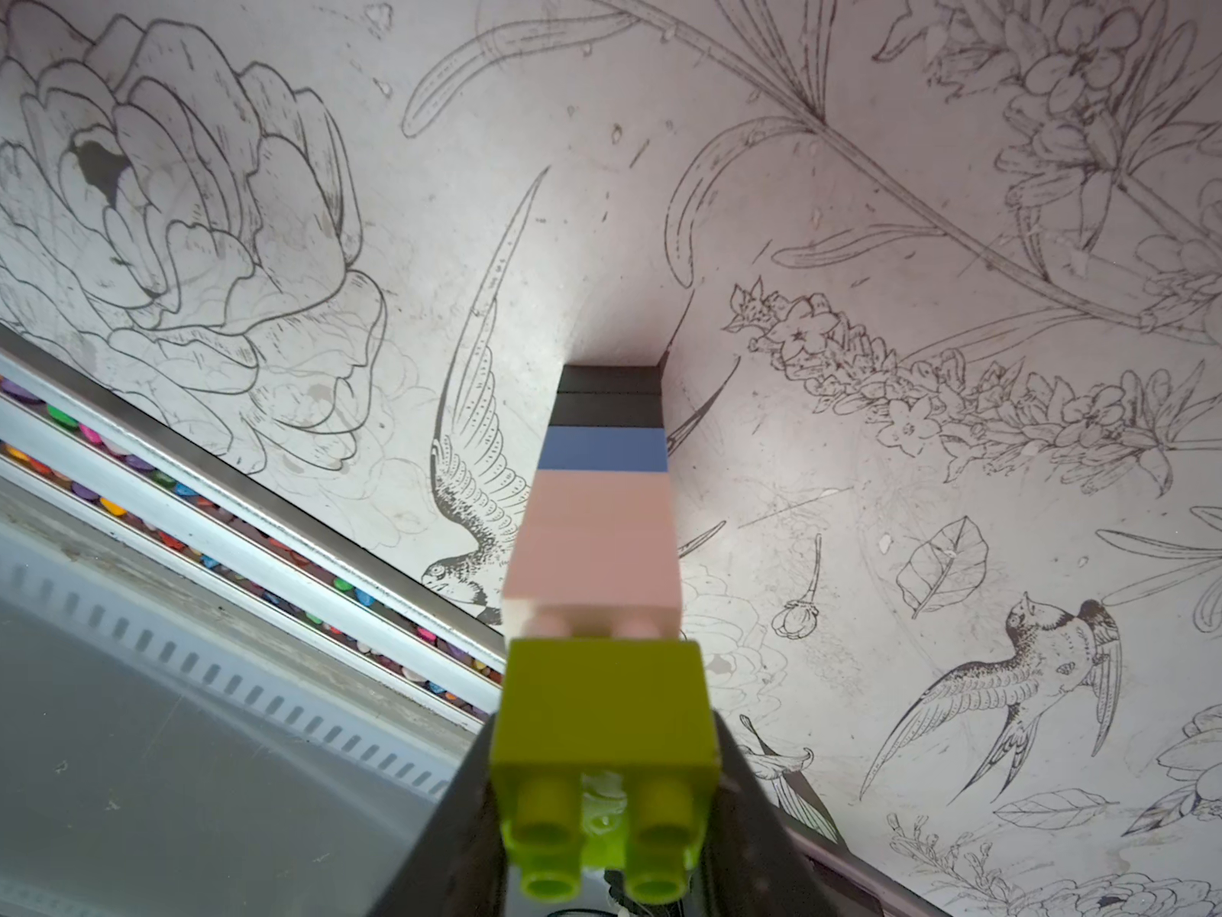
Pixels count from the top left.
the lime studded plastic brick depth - 0.063 meters
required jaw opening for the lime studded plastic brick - 0.029 meters
